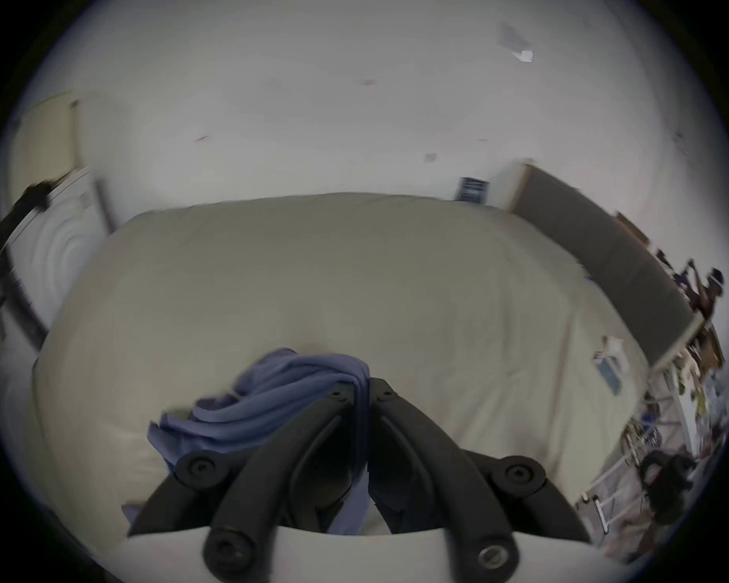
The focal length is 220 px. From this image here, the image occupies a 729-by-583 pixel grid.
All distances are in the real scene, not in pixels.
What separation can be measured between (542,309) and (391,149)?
815mm

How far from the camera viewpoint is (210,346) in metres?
0.30

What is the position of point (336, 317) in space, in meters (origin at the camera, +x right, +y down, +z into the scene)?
(-0.048, 0.045, 0.383)

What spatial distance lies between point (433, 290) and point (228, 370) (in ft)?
1.37

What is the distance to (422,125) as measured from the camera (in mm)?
744

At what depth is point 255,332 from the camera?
335mm

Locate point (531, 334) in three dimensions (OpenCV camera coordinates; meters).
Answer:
(0.382, 0.099, 0.406)

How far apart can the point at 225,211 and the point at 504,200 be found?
141.1cm

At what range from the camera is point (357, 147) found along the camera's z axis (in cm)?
77.0

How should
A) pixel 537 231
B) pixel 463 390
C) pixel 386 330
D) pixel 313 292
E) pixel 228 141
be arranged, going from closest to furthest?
pixel 463 390 → pixel 386 330 → pixel 313 292 → pixel 228 141 → pixel 537 231

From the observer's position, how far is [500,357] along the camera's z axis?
361mm

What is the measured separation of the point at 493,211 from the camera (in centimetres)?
95.3

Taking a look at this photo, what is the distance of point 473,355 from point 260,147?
37.86 inches

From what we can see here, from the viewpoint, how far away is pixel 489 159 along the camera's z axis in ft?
2.91

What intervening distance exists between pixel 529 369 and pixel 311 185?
3.144ft

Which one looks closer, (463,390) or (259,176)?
(463,390)

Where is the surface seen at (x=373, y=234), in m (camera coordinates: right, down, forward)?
(0.026, -0.160, 0.603)

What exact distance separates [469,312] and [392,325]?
0.586 feet

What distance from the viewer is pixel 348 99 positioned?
2.043ft

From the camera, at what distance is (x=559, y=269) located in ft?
2.04

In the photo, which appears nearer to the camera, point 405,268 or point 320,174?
point 405,268

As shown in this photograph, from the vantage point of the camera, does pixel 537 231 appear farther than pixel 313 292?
Yes

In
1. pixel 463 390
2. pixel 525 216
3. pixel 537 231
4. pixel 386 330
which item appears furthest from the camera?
pixel 525 216
